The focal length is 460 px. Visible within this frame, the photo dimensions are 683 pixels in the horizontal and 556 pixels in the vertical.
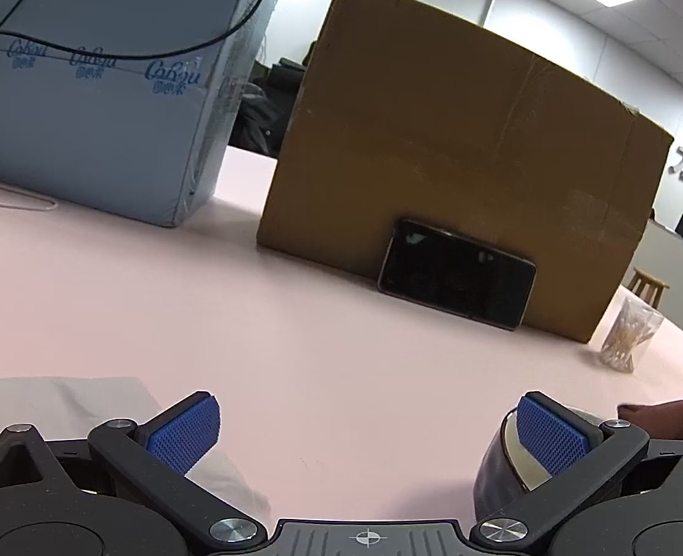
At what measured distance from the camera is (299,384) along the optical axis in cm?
26.9

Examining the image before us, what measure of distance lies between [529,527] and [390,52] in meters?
0.44

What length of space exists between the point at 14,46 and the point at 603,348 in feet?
2.48

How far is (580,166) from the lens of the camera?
0.45 m

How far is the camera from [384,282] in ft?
1.52

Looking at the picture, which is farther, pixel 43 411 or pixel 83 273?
pixel 83 273

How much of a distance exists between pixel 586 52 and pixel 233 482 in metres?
4.79

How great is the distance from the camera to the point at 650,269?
280.3 cm

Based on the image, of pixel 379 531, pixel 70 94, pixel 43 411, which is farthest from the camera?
pixel 70 94

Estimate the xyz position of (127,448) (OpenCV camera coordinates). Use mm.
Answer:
(-44, 34, 83)

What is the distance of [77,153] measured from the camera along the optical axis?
0.40 metres

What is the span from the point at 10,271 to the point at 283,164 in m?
0.28

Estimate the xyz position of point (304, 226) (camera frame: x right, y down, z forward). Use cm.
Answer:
(-3.8, -5.2, 47.1)

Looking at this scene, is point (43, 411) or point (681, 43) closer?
point (43, 411)

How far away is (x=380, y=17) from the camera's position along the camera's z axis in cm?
39.9

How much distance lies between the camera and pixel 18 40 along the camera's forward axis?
34.6cm

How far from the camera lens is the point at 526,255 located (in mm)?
482
